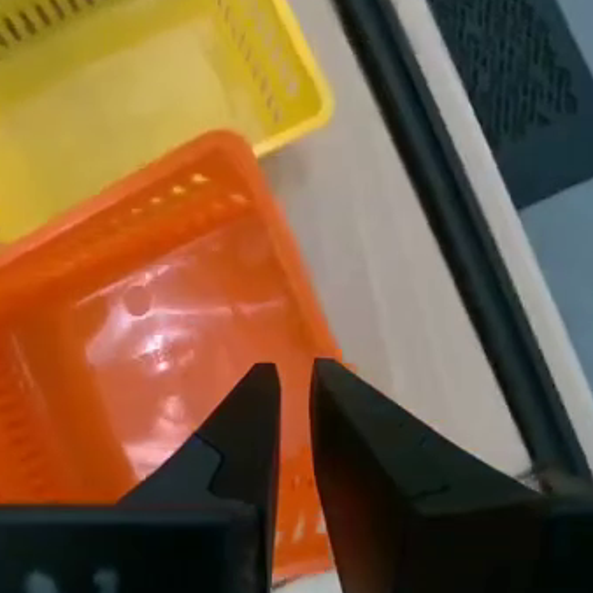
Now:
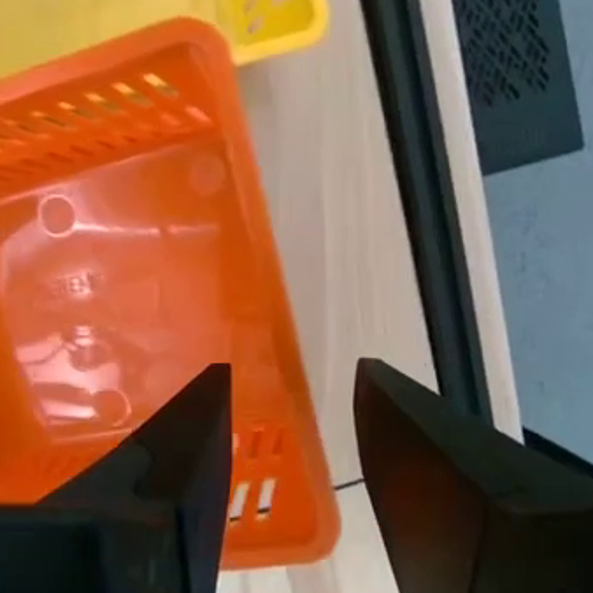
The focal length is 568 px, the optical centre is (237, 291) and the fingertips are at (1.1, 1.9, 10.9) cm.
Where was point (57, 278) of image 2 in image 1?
[143, 356]
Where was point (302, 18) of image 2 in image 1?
[311, 106]
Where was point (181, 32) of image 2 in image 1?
[214, 141]
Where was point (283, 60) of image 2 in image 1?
[304, 139]
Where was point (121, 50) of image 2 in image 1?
[171, 162]
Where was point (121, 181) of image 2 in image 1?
[186, 263]
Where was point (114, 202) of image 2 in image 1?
[182, 282]
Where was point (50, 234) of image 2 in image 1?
[133, 317]
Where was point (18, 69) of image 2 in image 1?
[91, 194]
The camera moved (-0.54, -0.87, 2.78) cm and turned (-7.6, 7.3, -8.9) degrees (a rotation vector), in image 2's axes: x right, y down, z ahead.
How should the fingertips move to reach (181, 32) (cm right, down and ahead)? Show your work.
In image 1: (214, 141)
Lens distortion: small, but there's too little parallax to triangulate reliably
Depth ≈ 11.4 cm
Right of the camera = (x - centre x) × depth / focal length = (181 - 237) × 11.4 / 568 = -1.1 cm
Down from the camera = (y - centre y) × depth / focal length = (32 - 291) × 11.4 / 568 = -5.2 cm
Offset = (right, down, depth) - fingertips = (-1.1, -5.2, 11.4) - (1.1, 1.9, 10.9) = (-2.2, -7.1, 0.5) cm
Would closing now pinch that exact spot? no
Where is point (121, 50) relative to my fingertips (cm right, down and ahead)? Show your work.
In image 1: (171, 162)
Lens distortion: small, but there's too little parallax to triangulate reliably
Depth ≈ 11.7 cm
Right of the camera = (x - centre x) × depth / focal length = (121 - 237) × 11.7 / 568 = -2.4 cm
Down from the camera = (y - centre y) × depth / focal length = (50 - 291) × 11.7 / 568 = -5.0 cm
Offset = (right, down, depth) - fingertips = (-2.4, -5.0, 11.7) - (1.1, 1.9, 10.9) = (-3.5, -6.9, 0.8) cm
Would closing now pinch that exact spot? no
